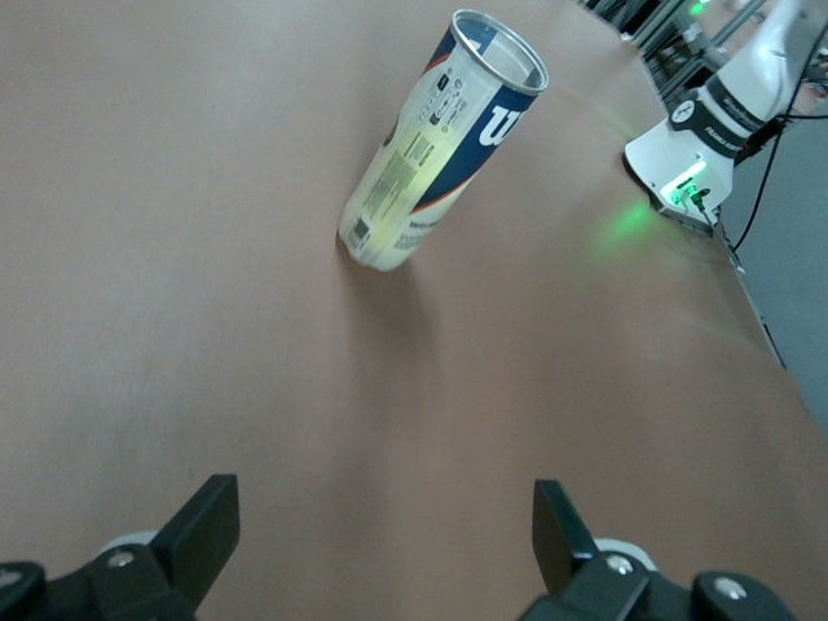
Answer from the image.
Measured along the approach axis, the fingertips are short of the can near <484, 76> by 6.3 in.
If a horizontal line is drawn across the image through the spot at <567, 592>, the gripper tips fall above it.
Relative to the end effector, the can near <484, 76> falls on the right.
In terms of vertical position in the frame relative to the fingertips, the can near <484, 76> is further up.
